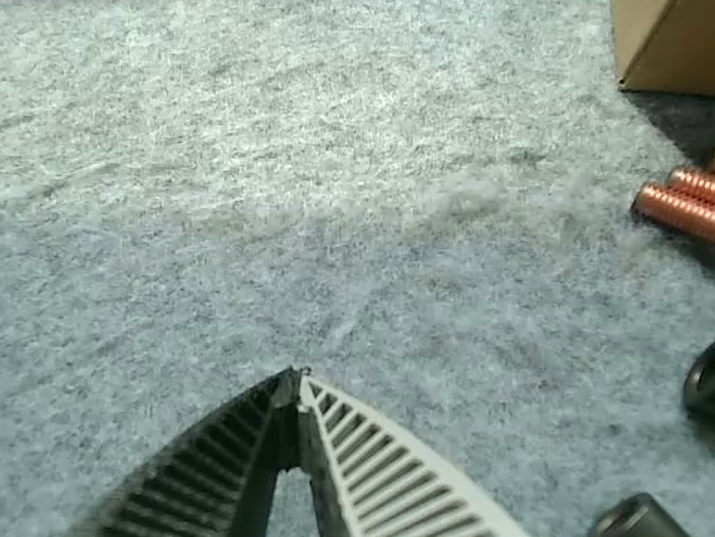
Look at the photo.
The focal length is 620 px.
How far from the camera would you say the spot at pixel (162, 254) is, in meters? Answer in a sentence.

The camera is separated from the spot at pixel (162, 254) by 0.161 meters.

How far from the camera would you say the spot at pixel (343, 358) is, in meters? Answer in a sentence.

The camera is separated from the spot at pixel (343, 358) by 0.151 meters.

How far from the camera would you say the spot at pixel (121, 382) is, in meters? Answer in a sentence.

The camera is separated from the spot at pixel (121, 382) by 0.148 meters.

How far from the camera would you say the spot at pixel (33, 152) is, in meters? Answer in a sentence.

The camera is separated from the spot at pixel (33, 152) by 0.173 meters.

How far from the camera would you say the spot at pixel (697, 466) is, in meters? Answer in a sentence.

The camera is separated from the spot at pixel (697, 466) by 0.143 meters.

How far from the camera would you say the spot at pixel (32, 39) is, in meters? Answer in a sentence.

The camera is separated from the spot at pixel (32, 39) by 0.188 meters.

